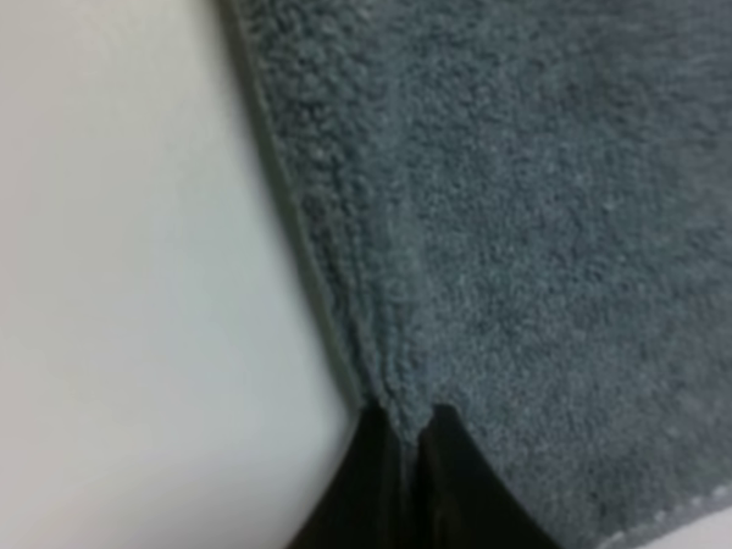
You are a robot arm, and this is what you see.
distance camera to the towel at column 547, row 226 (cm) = 12.8
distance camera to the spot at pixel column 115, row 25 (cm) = 11.2
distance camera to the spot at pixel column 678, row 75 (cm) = 12.9
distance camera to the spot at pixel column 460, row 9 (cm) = 11.9
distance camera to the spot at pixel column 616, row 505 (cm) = 13.7
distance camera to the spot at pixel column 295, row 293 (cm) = 12.7
